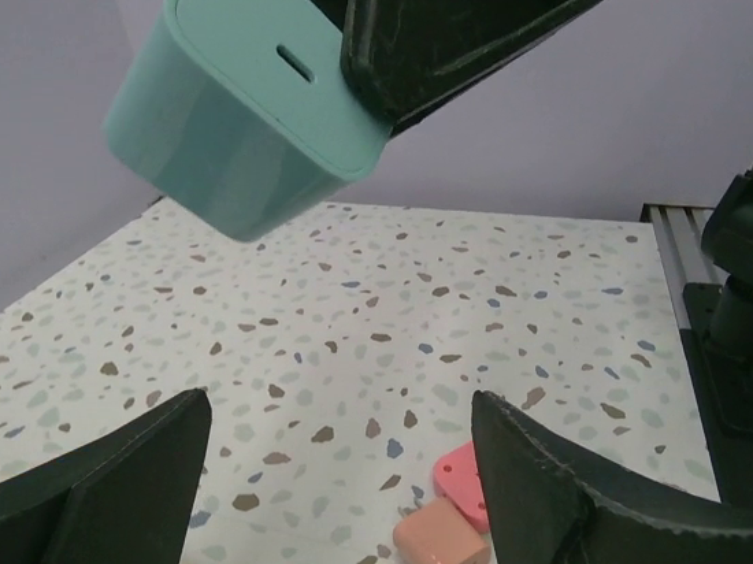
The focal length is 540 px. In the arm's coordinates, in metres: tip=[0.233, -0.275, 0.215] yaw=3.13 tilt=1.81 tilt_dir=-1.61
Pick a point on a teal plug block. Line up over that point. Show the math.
Teal plug block: pixel (237, 114)
Spot straight below the gripper: (339, 401)
Error right in the picture ~ -0.007 m
Error up in the picture ~ -0.018 m (measured parallel to the ground, though from here the point appears above the landing spot)
Picture right, in the arm's axes = (cos(yaw), sin(yaw)) = (cos(3.13), sin(3.13)) = (-1.000, 0.012)
Picture up, in the arm's axes = (-sin(yaw), cos(yaw)) = (-0.012, -1.000)
Move = error right * picture right + error up * picture up = -0.007 * (-1.000, 0.012) + (-0.018) * (-0.012, -1.000) = (0.007, 0.018) m
Goal = tip + move = (0.233, -0.275) + (0.007, 0.018) = (0.240, -0.257) m
Length of the move = sqrt(0.007**2 + 0.018**2) = 0.019 m
Lined up before moving (within 0.02 m)? 0.019 < 0.02, so yes
